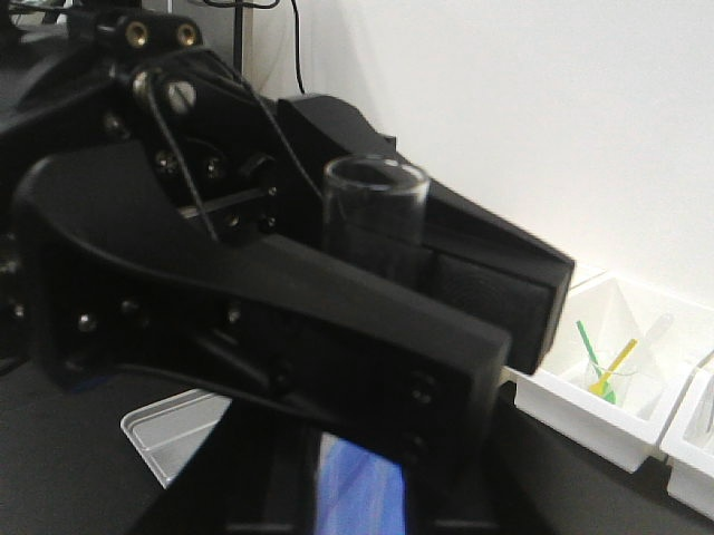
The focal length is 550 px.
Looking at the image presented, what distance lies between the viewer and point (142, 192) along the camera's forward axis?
0.098 meters

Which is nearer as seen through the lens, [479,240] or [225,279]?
[225,279]

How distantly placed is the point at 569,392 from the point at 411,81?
570mm

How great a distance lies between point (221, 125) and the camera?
14.5 centimetres

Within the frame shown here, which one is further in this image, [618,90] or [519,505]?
[618,90]

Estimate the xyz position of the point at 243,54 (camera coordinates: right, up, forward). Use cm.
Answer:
(-20.2, 36.3, 101.8)

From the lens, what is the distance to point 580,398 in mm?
525

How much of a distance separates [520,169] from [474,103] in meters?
0.126

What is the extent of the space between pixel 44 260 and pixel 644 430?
532 millimetres

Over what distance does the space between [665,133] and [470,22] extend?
0.320 m

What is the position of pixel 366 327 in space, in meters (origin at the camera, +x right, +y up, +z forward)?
(0.002, -0.010, 0.074)

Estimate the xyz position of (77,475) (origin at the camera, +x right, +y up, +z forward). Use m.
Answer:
(-0.230, -0.188, 0.465)

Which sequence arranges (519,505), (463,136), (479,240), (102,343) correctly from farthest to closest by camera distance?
(463,136) > (479,240) > (102,343) > (519,505)

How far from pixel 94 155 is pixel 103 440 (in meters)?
0.483

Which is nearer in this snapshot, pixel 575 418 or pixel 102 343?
pixel 102 343

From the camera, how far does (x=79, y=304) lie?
0.290 feet

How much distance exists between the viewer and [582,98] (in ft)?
2.330

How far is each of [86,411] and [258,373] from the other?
54.0 centimetres

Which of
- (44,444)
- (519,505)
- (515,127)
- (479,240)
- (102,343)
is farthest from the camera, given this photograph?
(515,127)

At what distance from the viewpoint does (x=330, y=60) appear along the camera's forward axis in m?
1.036

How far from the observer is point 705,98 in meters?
0.612

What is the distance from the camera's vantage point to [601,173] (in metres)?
0.708

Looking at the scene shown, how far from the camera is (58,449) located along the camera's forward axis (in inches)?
19.31
